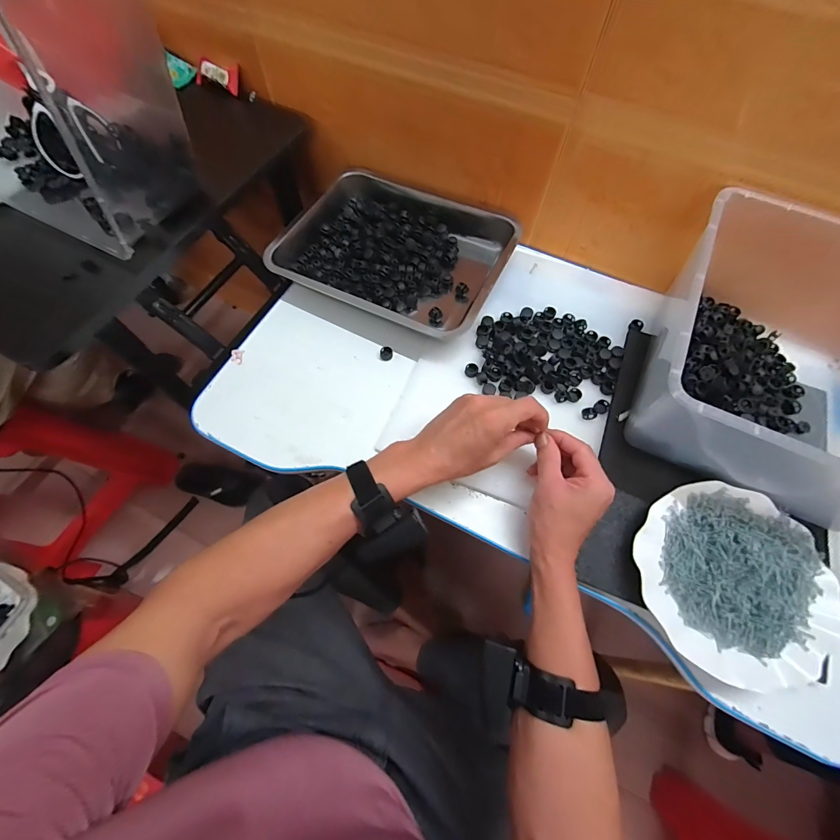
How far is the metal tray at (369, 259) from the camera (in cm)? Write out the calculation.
Opposite edges: (300, 215), (490, 291)
Real size ≈ 30.3 cm
Apparent size = √((490 - 300)² + (291 - 215)²) = 205 px
Focal length ≈ 380 px
Distance from the camera = focal length × real size / apparent size = 380 × 30.3 / 205 = 56.2 cm
